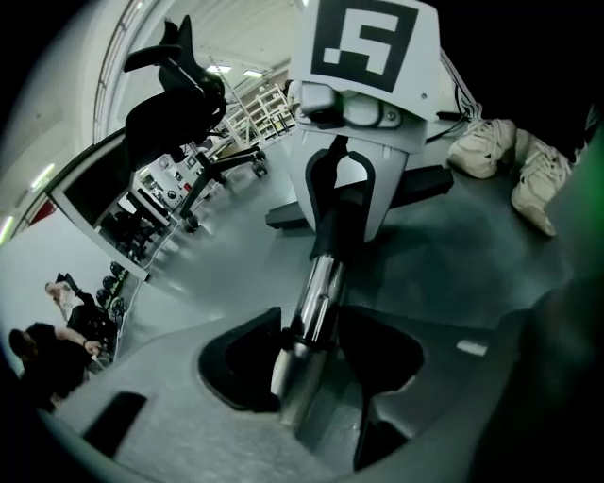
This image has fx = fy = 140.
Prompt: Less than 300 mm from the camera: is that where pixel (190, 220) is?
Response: No.

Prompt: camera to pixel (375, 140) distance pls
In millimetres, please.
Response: 109 mm.

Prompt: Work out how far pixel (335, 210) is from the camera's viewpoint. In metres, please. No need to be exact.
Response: 0.16 m.

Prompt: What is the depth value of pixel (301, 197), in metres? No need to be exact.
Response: 0.17 m.

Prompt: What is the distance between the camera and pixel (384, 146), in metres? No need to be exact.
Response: 0.11 m.

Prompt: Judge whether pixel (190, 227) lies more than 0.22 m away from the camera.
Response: Yes.

